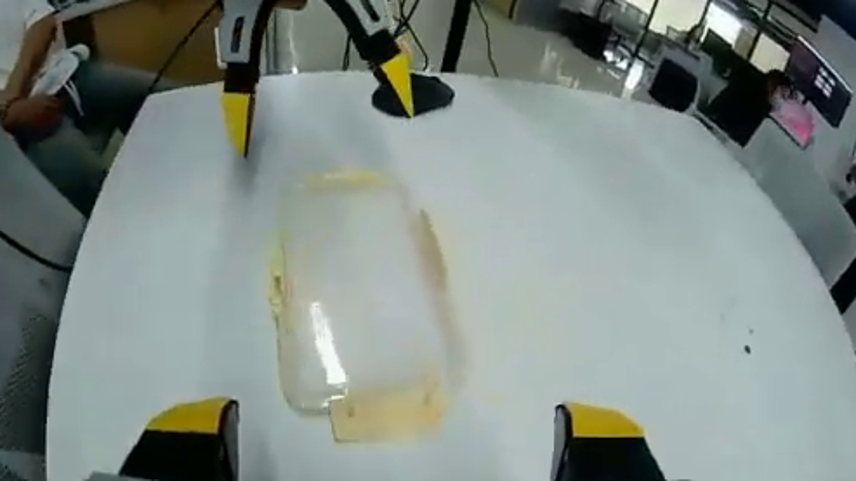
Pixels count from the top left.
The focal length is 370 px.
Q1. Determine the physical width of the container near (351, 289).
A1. 0.114 meters

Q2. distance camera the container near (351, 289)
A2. 0.235 meters

